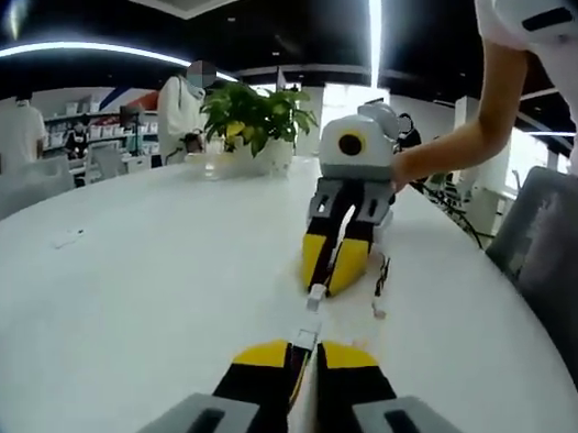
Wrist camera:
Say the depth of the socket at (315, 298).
Its depth is about 0.162 metres.
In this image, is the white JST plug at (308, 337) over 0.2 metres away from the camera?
No.
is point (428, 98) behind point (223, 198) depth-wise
Yes.
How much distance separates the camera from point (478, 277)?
About 0.197 metres.
